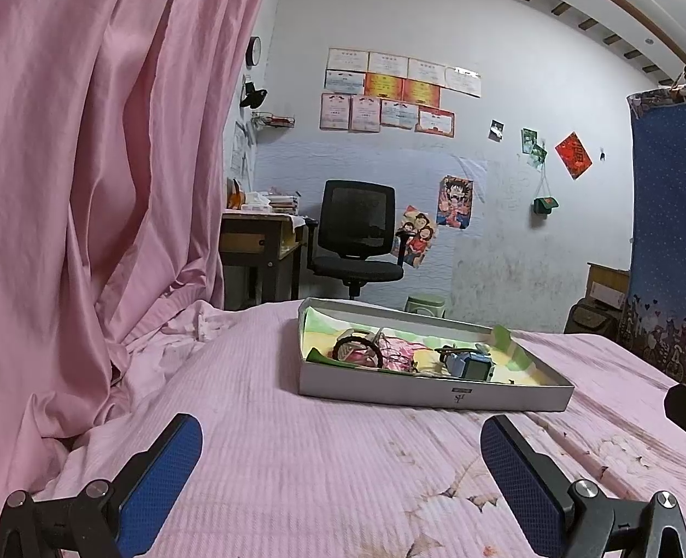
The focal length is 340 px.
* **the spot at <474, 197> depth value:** 88.8 in
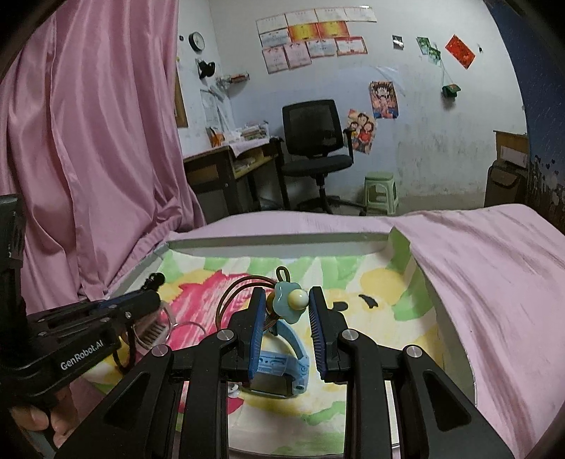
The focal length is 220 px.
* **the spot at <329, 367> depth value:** 2.6 in
